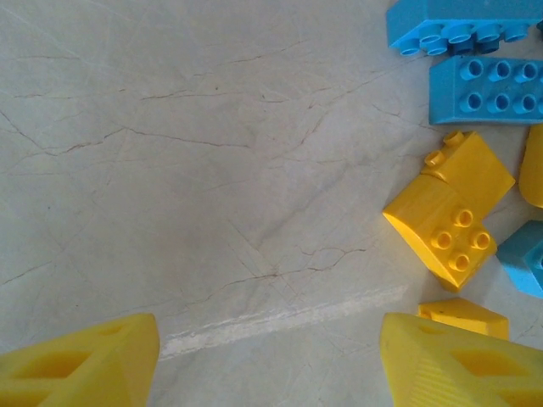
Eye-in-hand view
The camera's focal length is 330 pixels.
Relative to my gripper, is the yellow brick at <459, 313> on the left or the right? right
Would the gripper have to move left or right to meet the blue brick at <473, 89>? right
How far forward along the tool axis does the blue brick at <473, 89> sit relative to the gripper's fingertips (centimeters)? 10.7
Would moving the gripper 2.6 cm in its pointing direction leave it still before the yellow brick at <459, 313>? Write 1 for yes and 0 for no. 1
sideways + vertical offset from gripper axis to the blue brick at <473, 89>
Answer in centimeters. right: 10.4; up: 5.2
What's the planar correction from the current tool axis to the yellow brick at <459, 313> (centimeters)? right: 10.1; down: 5.5
